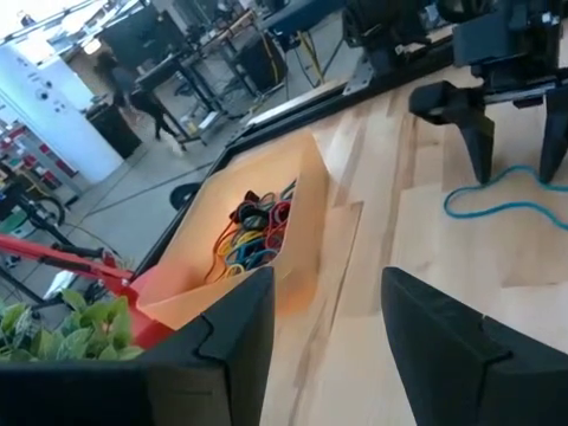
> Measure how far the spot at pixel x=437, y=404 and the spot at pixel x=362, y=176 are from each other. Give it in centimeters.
41.1 cm
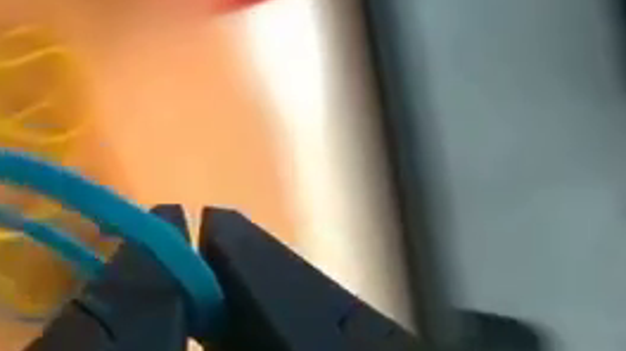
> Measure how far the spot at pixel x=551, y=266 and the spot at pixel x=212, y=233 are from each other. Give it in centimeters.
224.5 cm
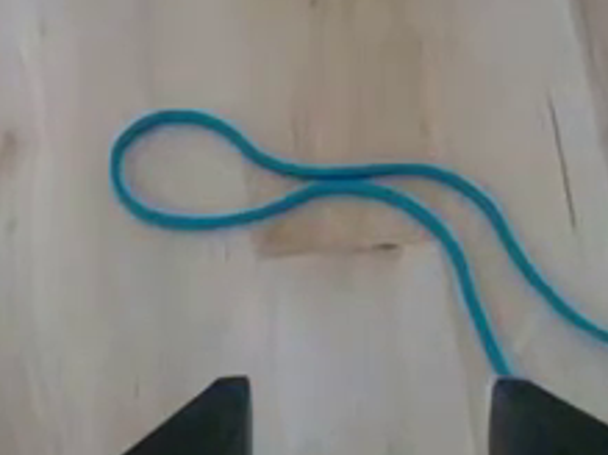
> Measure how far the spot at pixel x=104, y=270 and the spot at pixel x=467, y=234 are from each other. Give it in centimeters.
8.5 cm
